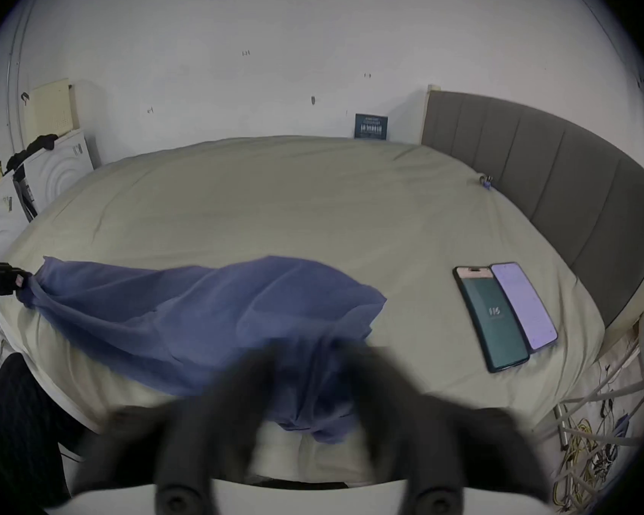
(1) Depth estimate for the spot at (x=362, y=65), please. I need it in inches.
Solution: 30.4 inches
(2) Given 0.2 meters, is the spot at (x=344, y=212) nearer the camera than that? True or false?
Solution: false
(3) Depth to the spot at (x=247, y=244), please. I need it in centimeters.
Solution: 30.6 centimeters
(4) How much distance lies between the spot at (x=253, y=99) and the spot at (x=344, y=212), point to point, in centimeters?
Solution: 95.7 centimeters
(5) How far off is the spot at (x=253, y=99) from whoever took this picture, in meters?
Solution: 0.868 meters
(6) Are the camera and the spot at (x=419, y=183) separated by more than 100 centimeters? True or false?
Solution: false
